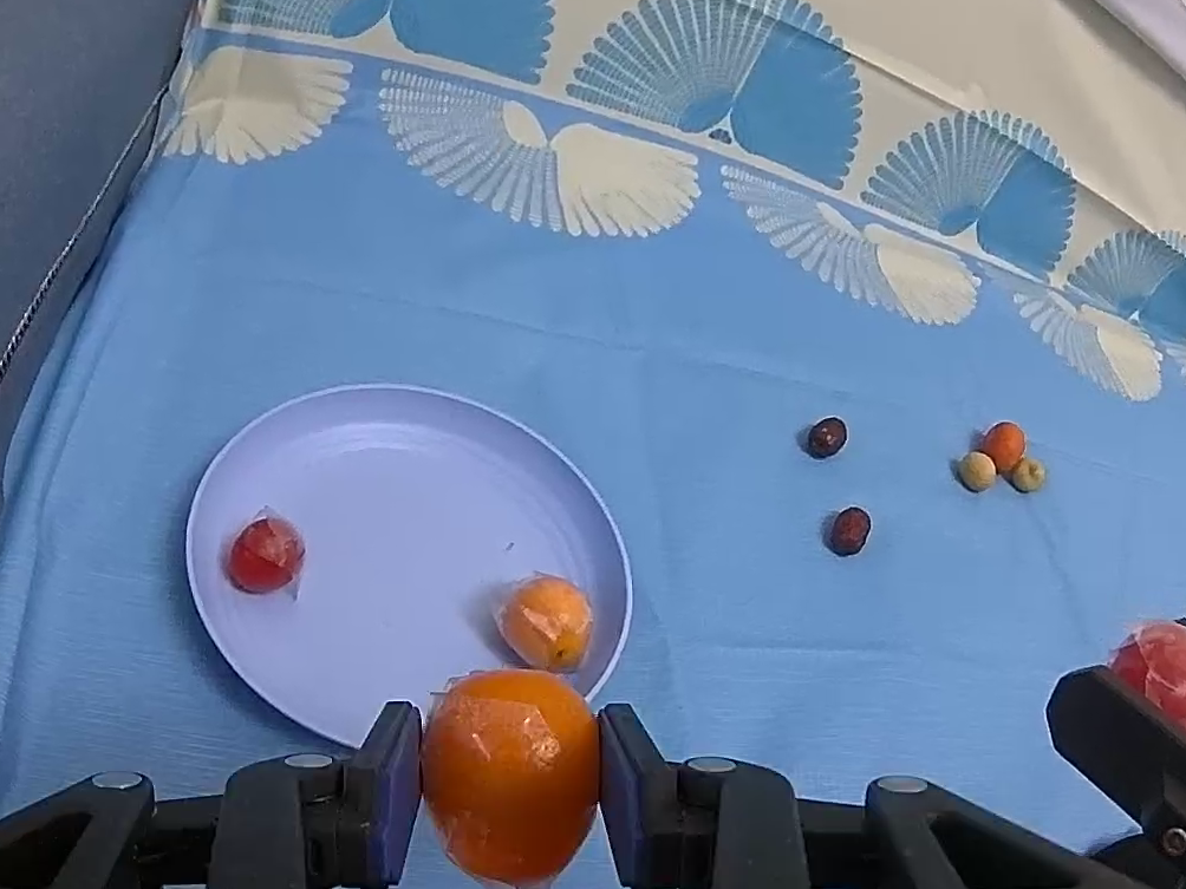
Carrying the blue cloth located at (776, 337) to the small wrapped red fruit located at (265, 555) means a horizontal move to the left in the frame.
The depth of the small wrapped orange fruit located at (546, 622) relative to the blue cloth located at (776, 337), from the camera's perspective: closer.
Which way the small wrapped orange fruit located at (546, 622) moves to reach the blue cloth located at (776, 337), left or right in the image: right.
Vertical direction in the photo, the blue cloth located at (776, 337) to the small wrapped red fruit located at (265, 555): down.
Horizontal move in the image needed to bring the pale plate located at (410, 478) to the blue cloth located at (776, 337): right.
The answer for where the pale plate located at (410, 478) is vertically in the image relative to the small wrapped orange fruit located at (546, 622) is up.
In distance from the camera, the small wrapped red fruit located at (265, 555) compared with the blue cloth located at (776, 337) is closer.
